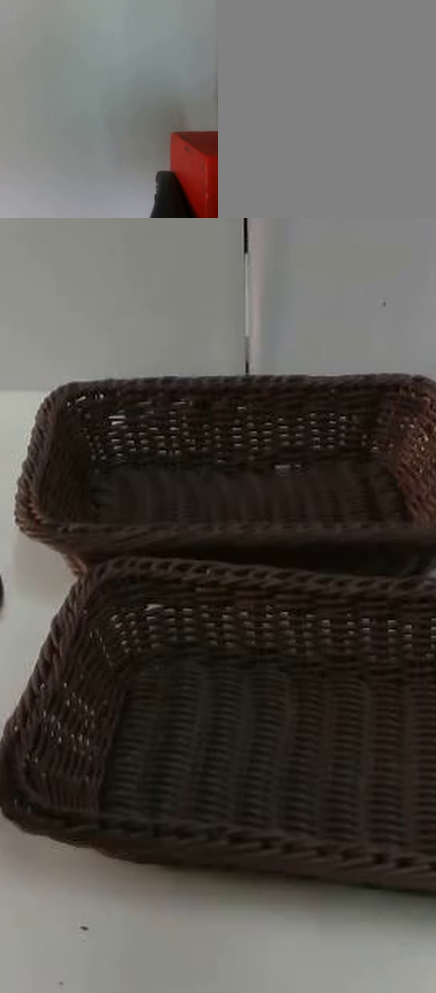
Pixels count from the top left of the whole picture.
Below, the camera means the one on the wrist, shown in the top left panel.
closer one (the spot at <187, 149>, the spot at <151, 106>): the spot at <187, 149>
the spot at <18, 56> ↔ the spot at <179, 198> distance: 12.8 cm
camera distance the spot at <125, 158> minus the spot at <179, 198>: 9.0 cm
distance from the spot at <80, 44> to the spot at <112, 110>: 4.5 cm
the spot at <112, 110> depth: 17.8 cm
